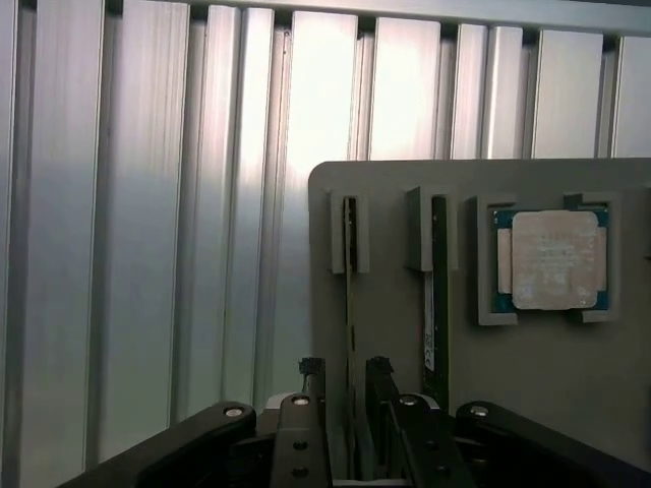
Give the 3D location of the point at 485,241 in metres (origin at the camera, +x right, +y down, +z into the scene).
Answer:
(0.071, -0.003, 0.175)

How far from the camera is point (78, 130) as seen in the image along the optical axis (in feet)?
0.618

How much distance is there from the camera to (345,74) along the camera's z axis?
19.1 cm

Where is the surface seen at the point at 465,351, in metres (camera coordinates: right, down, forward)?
(0.066, 0.048, 0.186)

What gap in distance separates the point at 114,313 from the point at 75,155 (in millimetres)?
78

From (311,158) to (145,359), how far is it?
0.125 meters

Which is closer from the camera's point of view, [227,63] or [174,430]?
[174,430]

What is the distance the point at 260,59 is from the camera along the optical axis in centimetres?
19.0

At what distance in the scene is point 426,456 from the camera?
79 millimetres

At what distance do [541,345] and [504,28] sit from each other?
153mm

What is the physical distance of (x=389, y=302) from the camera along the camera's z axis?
18.5 centimetres

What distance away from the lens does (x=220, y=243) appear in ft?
0.626

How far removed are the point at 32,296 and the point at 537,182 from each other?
24.5 centimetres

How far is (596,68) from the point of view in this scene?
0.194 m

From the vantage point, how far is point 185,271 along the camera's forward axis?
0.191m

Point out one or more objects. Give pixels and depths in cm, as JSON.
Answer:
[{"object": "ram", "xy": [349, 264], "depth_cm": 16.0}]

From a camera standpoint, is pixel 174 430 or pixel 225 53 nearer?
pixel 174 430

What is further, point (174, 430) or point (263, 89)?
point (263, 89)
